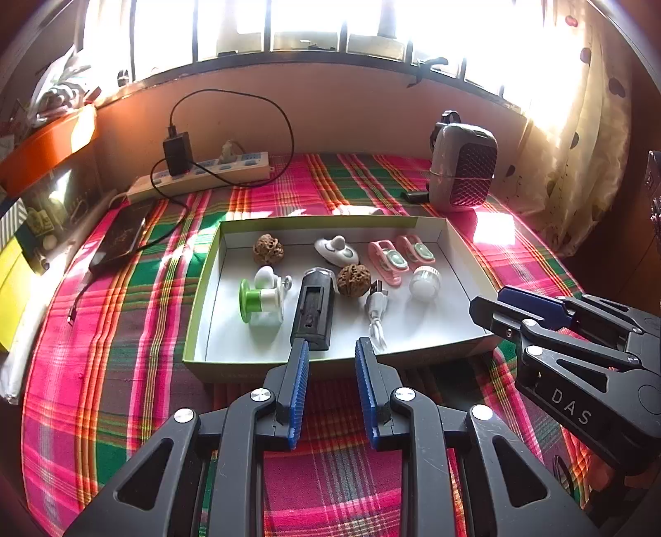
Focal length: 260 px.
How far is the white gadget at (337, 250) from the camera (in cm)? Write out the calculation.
Actual span ≈ 2.5 cm
Edges: (326, 261), (346, 243)
Apparent span = √((346 - 326)² + (261 - 243)²) = 27 px
Depth = focal length × actual span / apparent span = 260 × 2.5 / 27 = 24.1 cm
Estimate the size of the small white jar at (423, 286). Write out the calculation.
Actual span ≈ 3.2 cm
Edges: (419, 300), (431, 266)
Apparent span = √((431 - 419)² + (300 - 266)²) = 36 px
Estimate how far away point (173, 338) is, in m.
0.177
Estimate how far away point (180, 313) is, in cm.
19.4
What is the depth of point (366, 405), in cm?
8.1
